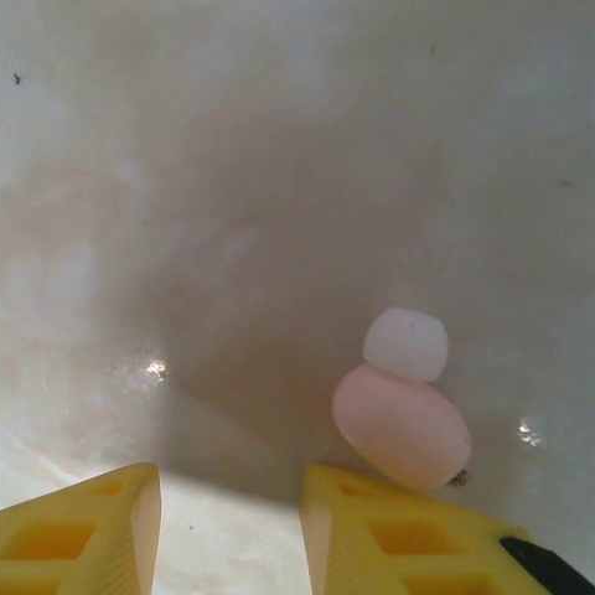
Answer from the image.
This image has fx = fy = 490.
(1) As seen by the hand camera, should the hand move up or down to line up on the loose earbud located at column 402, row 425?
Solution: up
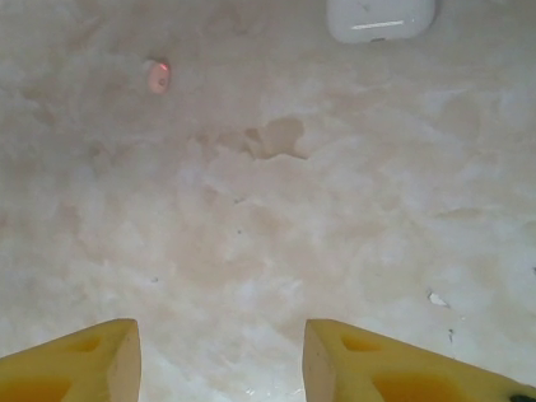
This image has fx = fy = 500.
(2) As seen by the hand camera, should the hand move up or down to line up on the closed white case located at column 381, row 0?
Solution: up
